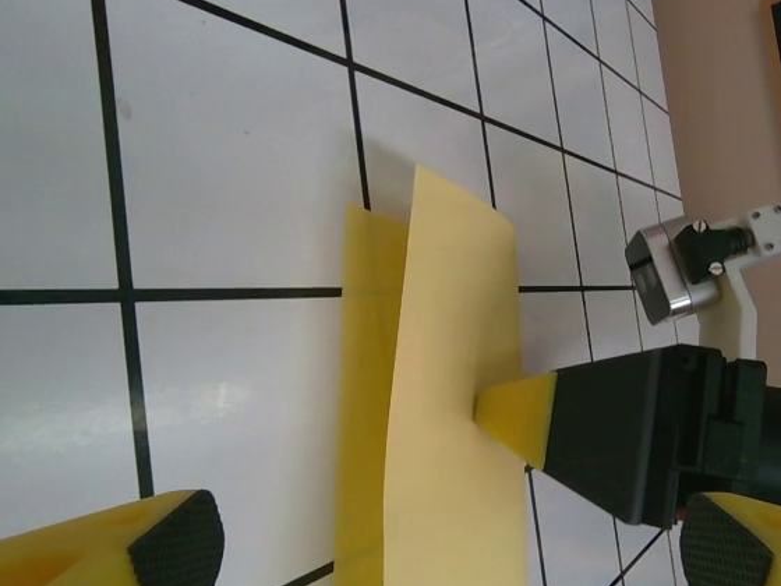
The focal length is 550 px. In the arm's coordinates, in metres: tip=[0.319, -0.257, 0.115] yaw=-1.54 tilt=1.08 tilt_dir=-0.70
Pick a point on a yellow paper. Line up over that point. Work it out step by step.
Yellow paper: at (448, 299)
Spot straight below the gripper: (163, 491)
Offset right in the image ≈ 0.108 m
Offset up in the image ≈ 0.079 m
Image right, in the arm's axes = (cos(yaw), sin(yaw)) = (cos(-1.54), sin(-1.54)) = (0.031, -1.000)
Image up, in the arm's axes = (-sin(yaw), cos(yaw)) = (1.000, 0.031)
Move = offset right × image right + offset up × image up = 0.108 × (0.031, -1.000) + 0.079 × (1.000, 0.031) = (0.082, -0.106) m
New position = tip + move = (0.319, -0.257) + (0.082, -0.106) = (0.401, -0.363) m
Length of the move = √(0.082² + (-0.106)²) = 0.134 m
Lined up to begin with (within 0.02 m)? 0.134 ≥ 0.02, so no
